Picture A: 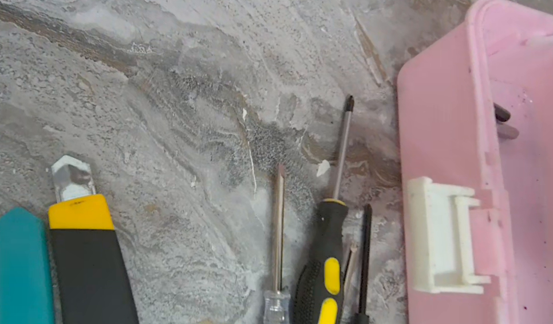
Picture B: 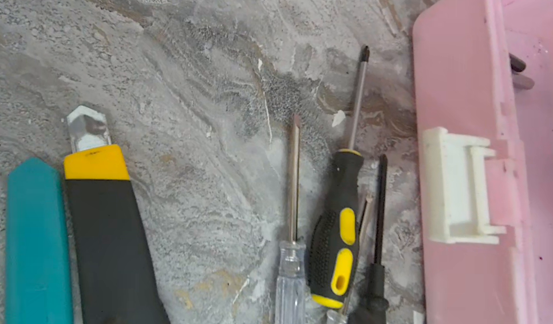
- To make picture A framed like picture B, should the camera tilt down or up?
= down
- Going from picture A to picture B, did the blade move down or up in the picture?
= up
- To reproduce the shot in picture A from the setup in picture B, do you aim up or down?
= up
